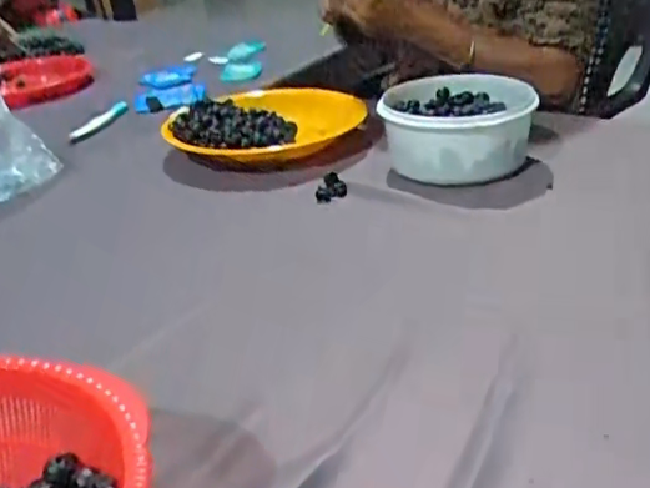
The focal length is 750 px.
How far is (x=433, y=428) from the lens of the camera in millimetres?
470

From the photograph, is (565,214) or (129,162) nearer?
(565,214)

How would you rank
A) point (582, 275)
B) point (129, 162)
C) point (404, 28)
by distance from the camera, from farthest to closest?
point (129, 162)
point (404, 28)
point (582, 275)

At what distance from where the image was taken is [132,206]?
1191 millimetres

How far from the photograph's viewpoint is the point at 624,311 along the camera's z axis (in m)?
0.886

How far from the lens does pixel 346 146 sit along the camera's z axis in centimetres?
83.4

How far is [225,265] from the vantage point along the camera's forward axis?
1.249m

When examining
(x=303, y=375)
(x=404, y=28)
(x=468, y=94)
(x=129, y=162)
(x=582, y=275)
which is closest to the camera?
(x=468, y=94)

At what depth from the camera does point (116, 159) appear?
110.6cm

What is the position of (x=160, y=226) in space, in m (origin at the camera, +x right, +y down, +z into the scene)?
(-0.266, -0.028, 1.220)

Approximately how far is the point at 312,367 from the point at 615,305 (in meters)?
0.591

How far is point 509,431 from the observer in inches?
19.82

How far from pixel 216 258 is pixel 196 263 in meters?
0.038

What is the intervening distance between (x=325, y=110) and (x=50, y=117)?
1.274 feet

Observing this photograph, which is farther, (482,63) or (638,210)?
(482,63)

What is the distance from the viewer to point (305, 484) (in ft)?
1.368

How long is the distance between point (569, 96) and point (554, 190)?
0.395 meters

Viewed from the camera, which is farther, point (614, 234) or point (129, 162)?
point (129, 162)

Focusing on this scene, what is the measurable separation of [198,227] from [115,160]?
17.5 cm

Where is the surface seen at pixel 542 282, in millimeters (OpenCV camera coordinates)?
(260, 46, 901)

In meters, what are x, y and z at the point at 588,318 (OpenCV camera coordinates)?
(0.321, 0.091, 0.917)

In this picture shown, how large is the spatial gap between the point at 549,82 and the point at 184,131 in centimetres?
51.7

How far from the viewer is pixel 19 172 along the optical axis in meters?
0.864
